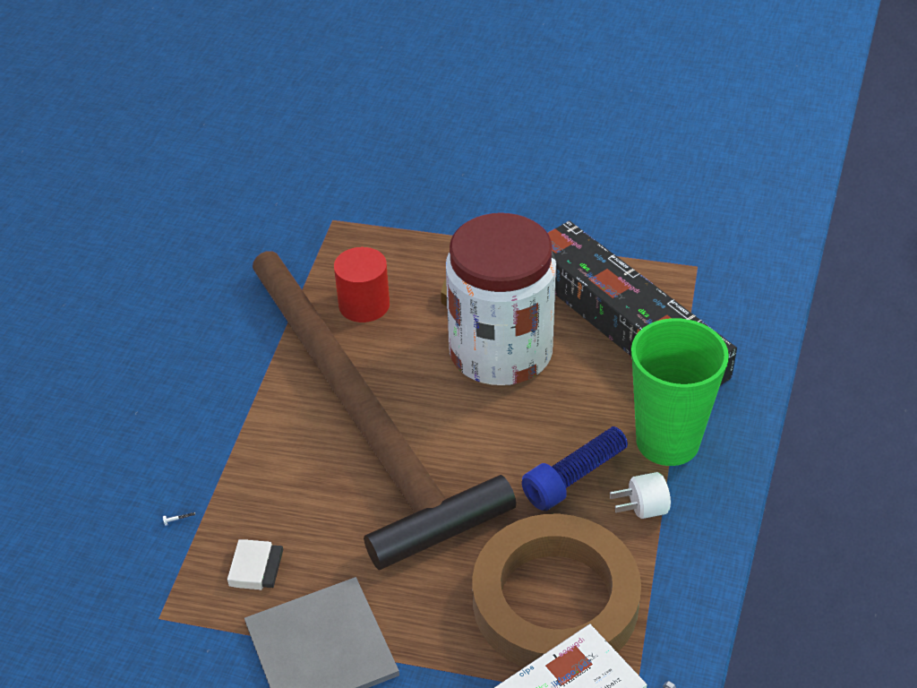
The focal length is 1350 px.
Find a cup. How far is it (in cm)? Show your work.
Position in the image: (670, 405)
Endpoints: (645, 456), (690, 320)
Apparent size = √((690 − 645)² + (456 − 320)²) = 143 px
Actual size ≈ 11.0 cm
Distance from the camera = focal length × actual size / apparent size = 1350 × 11.0 / 143 = 103.8 cm
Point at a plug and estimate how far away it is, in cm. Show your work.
Position in the image: (646, 495)
Endpoints: (636, 477), (644, 518)
Apparent size = √((644 − 636)² + (518 − 477)²) = 42 px
Actual size ≈ 3.0 cm
Distance from the camera = focal length × actual size / apparent size = 1350 × 3.0 / 42 = 96.4 cm
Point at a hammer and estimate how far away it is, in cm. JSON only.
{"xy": [382, 436], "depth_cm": 101.5}
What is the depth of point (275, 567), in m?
0.95
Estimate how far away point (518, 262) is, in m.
1.01
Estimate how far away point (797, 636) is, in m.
1.72
